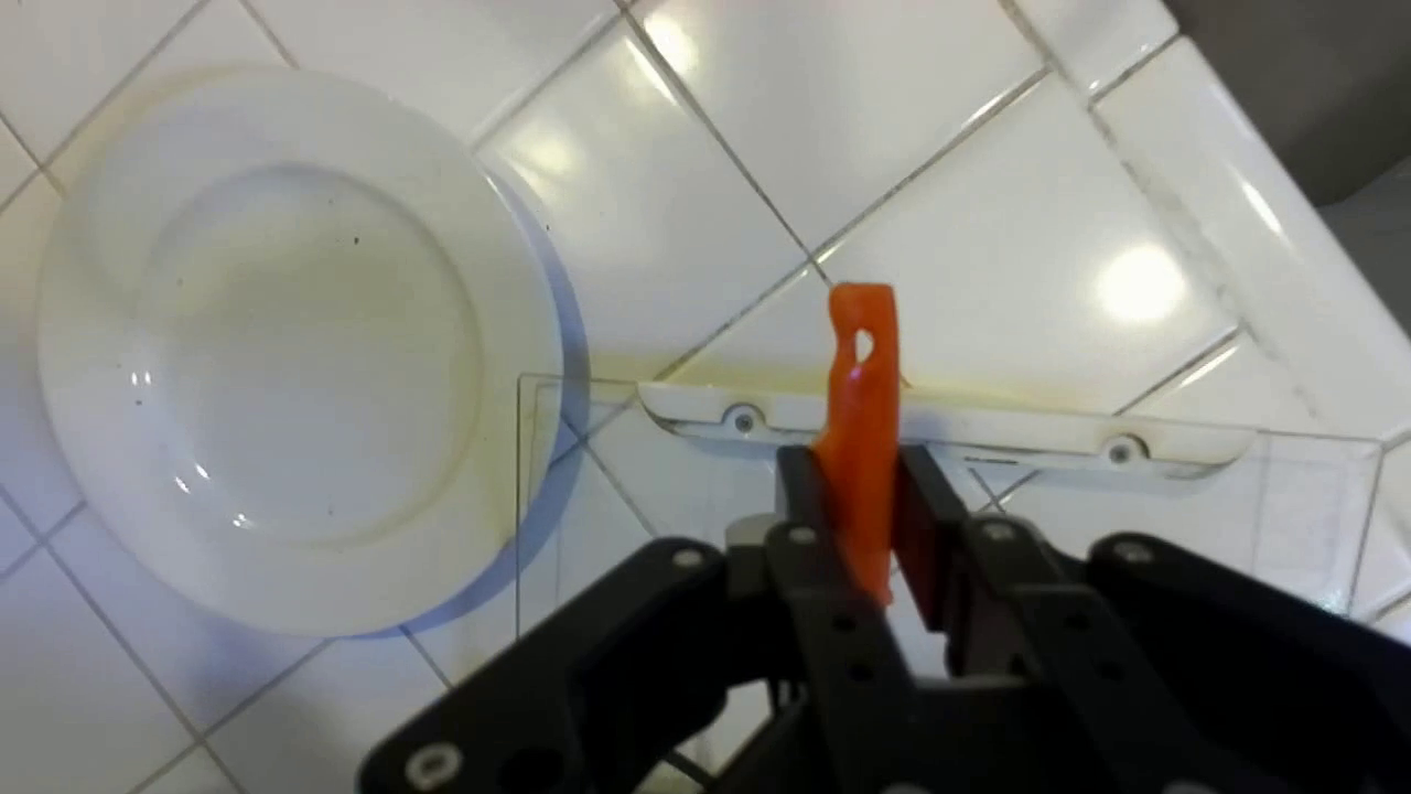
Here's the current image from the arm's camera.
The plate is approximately eight inches in width.
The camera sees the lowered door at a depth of twelve inches.
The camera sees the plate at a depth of twelve inches.
